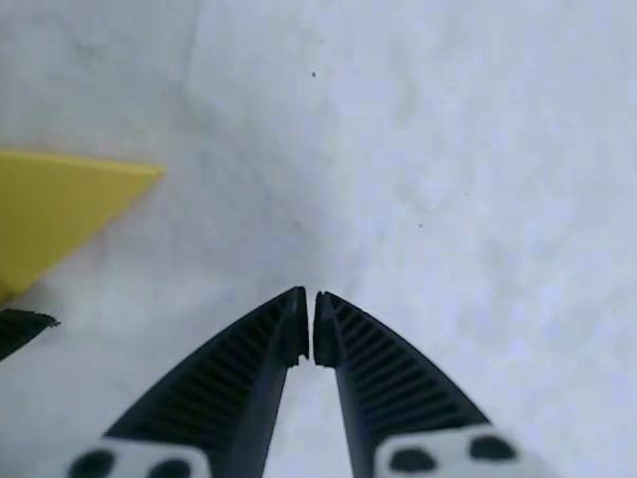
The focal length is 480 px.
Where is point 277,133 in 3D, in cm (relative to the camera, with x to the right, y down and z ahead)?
(-1.0, -2.6, 12.0)

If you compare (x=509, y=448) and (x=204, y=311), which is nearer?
(x=509, y=448)

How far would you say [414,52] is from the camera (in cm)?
11.5

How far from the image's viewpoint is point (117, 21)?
0.371 feet

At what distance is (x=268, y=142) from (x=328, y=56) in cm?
2.5

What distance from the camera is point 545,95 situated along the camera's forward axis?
11.8 centimetres

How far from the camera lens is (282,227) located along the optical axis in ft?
0.416

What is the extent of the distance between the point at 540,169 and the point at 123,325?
0.119 meters

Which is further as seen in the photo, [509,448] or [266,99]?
[266,99]

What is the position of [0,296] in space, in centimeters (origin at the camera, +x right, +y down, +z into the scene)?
(-8.3, 1.5, 12.9)

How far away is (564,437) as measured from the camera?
0.146 meters

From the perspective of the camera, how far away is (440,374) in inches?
3.66

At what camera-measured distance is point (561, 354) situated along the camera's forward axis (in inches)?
5.44

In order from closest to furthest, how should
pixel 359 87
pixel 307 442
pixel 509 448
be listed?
pixel 509 448
pixel 359 87
pixel 307 442

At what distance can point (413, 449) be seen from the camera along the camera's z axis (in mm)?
75

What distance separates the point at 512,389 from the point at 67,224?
0.130m

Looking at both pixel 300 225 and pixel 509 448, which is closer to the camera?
pixel 509 448

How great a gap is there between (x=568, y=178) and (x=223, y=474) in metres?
0.107

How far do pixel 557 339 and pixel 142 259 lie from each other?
117mm

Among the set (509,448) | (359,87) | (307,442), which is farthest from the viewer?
(307,442)

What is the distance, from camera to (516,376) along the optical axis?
0.140 m

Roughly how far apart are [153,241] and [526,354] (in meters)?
0.109

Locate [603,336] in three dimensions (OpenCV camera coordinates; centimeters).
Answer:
(8.2, 2.8, 13.7)
